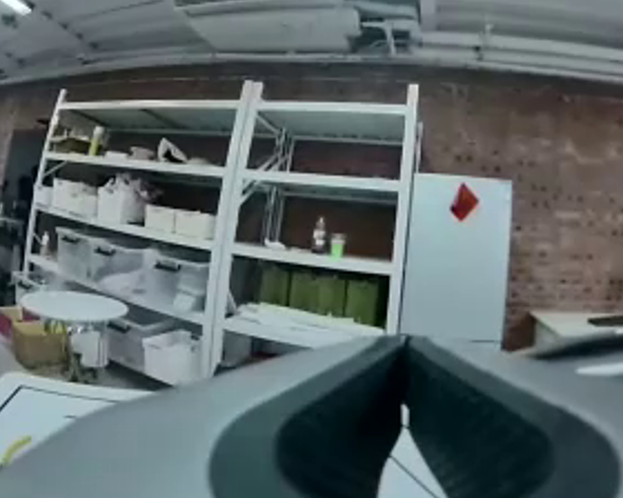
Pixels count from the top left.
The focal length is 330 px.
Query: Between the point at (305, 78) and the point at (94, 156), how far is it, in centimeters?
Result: About 174.1cm.
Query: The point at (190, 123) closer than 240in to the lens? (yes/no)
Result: Yes.
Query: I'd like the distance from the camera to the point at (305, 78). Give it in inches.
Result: About 99.1in.
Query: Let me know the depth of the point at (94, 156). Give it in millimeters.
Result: About 2353mm.
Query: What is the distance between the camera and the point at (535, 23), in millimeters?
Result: About 1762mm.
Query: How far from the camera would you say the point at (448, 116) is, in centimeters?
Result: About 215.7cm.
